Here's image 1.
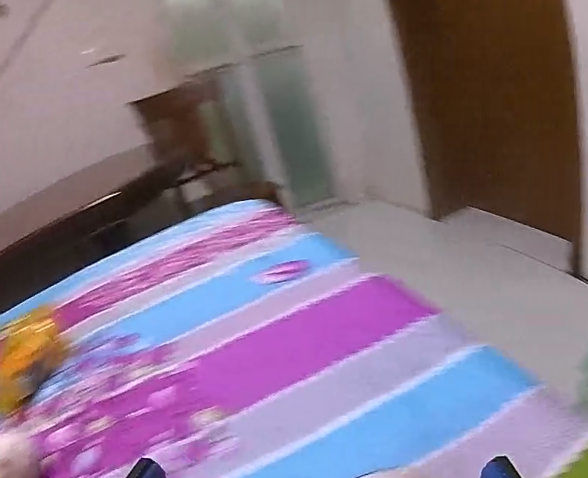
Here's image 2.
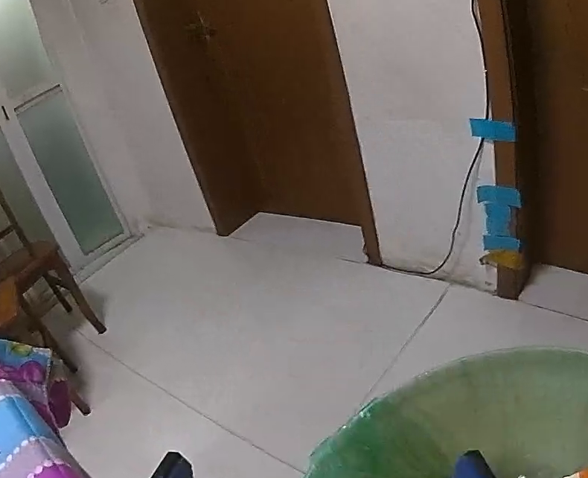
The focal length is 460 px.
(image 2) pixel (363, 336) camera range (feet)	4.1
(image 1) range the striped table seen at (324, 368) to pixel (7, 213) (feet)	6.0
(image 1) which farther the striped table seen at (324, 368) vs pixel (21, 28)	pixel (21, 28)
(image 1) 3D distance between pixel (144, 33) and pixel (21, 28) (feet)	1.9
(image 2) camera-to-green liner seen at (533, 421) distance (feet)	0.8
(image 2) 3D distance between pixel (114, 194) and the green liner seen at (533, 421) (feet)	7.5
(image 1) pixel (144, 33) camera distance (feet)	6.3
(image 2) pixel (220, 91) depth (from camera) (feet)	6.0
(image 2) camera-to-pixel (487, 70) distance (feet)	3.1
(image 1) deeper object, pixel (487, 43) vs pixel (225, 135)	pixel (225, 135)
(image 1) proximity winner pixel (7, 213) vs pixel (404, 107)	pixel (7, 213)
